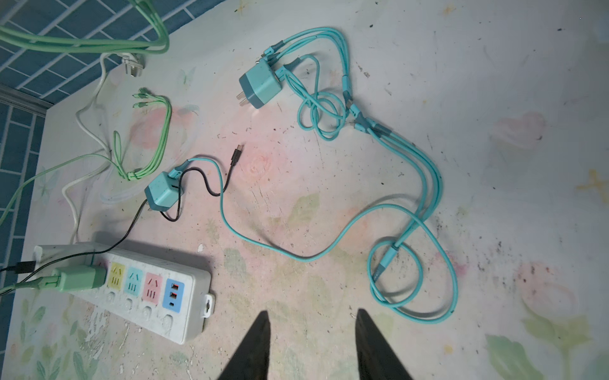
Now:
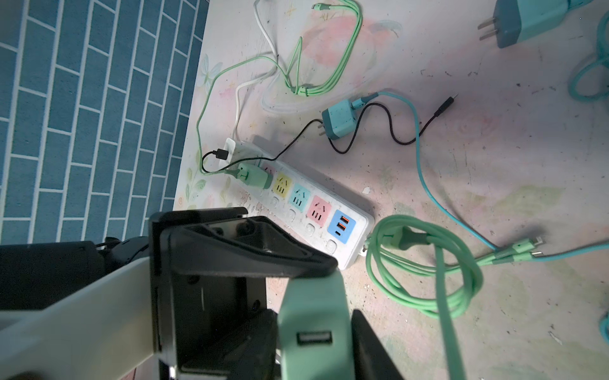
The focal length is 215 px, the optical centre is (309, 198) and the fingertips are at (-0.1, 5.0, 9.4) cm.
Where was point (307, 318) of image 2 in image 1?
out of view
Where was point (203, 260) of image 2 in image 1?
out of view
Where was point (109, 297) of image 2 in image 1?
out of view
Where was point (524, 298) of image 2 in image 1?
[327, 292]
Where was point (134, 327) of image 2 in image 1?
out of view
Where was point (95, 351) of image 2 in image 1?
out of view
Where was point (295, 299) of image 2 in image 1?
out of view
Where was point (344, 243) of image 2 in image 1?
[178, 312]
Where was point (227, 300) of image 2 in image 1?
out of view
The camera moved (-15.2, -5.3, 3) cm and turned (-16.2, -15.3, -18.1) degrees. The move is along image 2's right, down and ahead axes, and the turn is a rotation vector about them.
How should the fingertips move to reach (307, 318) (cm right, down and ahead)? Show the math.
Match in image 1: out of view, so can't triangulate
Depth by eye: about 7.4 cm
Right of the camera: about -0.1 cm
Down from the camera: about 3.9 cm
Offset = (right, down, depth) - fingertips = (-0.1, 3.9, 7.4) - (-0.1, 5.0, 9.4) = (0.0, -1.1, -2.0) cm
Between the fingers? no
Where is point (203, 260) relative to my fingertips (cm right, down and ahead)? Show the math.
Match in image 1: out of view, so can't triangulate
Depth by eye: about 10.5 cm
Right of the camera: about -5.2 cm
Down from the camera: about 2.8 cm
Offset = (right, down, depth) - fingertips = (-5.2, 2.8, 10.5) - (-0.1, 5.0, 9.4) = (-5.1, -2.2, 1.1) cm
Between the fingers? no
